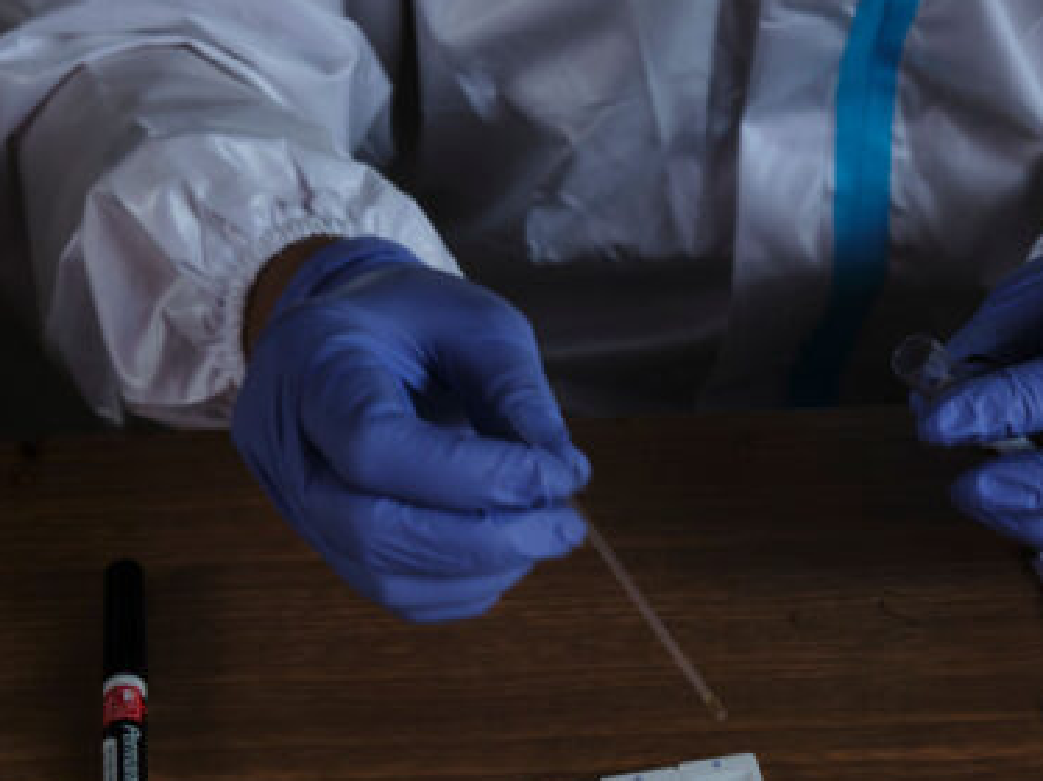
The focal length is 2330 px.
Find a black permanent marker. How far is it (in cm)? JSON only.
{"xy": [126, 774], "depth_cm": 67.5}
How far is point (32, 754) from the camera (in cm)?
69.1
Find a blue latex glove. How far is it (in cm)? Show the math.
Pixel: (408, 430)
Opposite edges: (299, 269), (511, 584)
Size in the image = sqrt((511 - 299)^2 + (584 - 269)^2) = 380 px
Physical size: about 11.6 cm
Depth = focal length * physical size / size in the image = 2330 * 11.6 / 380 = 71.1 cm
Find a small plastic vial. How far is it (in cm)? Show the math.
Pixel: (941, 375)
Opposite edges: (902, 344), (1030, 450)
Size in the image = sqrt((1030 - 902)^2 + (450 - 344)^2) = 166 px
Physical size: about 5.6 cm
Depth = focal length * physical size / size in the image = 2330 * 5.6 / 166 = 78.6 cm
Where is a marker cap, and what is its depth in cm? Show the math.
Pixel: (124, 617)
Opposite edges: (124, 562), (124, 670)
Size in the image = 670 - 562 = 108 px
Physical size: about 3.3 cm
Depth = focal length * physical size / size in the image = 2330 * 3.3 / 108 = 71.2 cm
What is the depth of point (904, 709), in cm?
71.6
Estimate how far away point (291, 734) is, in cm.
70.2
